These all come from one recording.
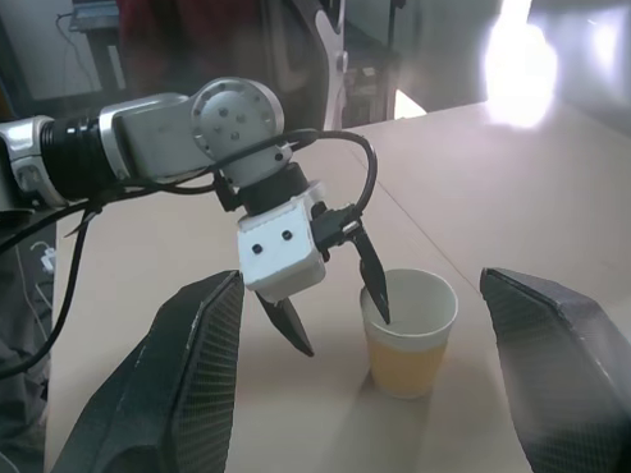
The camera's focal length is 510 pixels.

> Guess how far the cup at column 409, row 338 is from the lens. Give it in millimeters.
approximately 343 millimeters
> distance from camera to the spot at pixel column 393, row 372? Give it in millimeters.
approximately 376 millimeters
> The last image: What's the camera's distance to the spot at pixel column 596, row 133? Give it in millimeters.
approximately 767 millimeters
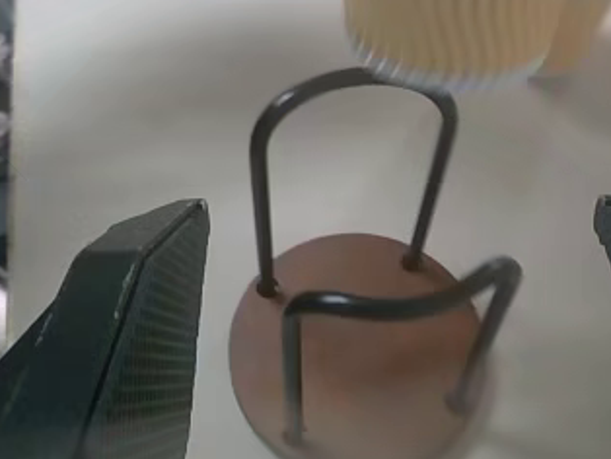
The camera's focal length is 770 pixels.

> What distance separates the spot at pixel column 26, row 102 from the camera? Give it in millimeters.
approximately 381 millimeters
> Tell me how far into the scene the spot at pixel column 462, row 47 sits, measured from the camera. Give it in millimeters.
approximately 176 millimeters
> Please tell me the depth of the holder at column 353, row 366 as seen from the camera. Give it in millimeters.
approximately 307 millimeters
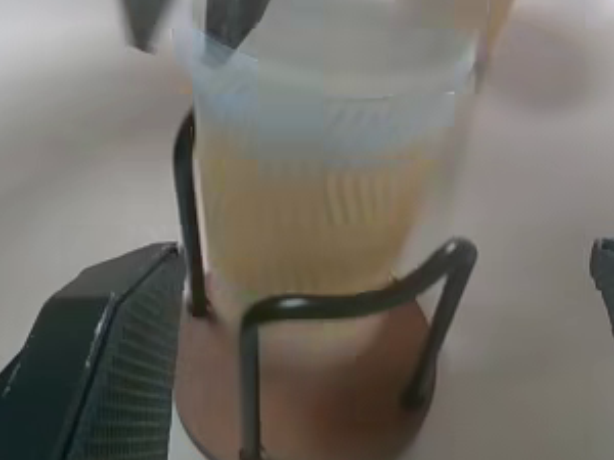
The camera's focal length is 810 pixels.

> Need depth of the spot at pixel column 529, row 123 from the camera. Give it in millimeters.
approximately 388 millimeters
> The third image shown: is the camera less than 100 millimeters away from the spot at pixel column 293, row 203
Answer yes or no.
no
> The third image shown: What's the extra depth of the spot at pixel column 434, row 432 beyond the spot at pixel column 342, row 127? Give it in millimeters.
approximately 116 millimeters
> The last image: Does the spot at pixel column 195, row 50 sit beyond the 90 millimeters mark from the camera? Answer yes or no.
yes
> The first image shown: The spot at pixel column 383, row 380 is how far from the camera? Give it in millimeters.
approximately 389 millimeters
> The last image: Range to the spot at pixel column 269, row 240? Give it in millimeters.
approximately 215 millimeters
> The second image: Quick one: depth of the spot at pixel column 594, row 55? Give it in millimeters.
approximately 405 millimeters
